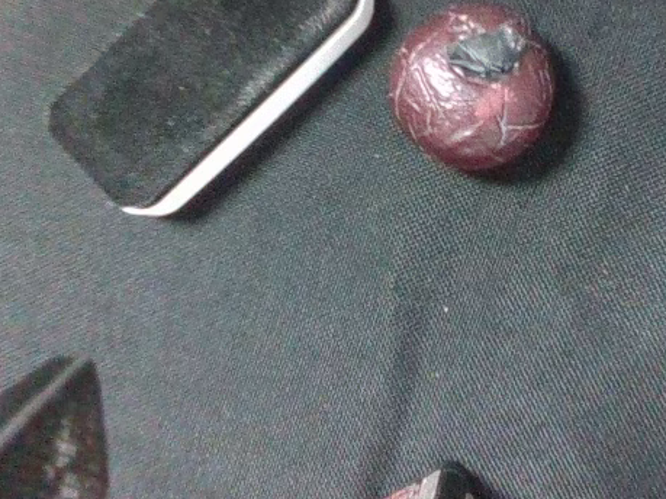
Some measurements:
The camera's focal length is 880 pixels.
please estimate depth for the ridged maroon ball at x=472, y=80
28.5 centimetres
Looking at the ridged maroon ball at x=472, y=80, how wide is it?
5.4 centimetres
